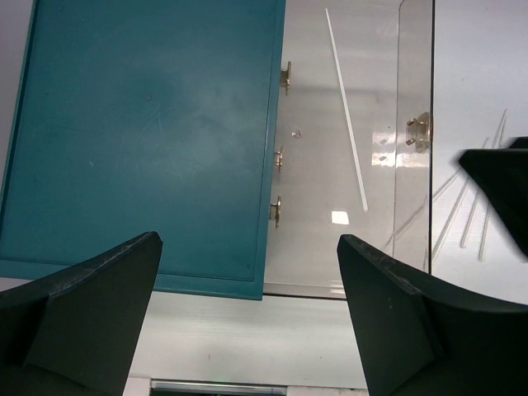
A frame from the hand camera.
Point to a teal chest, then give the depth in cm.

(148, 124), 28.1 cm

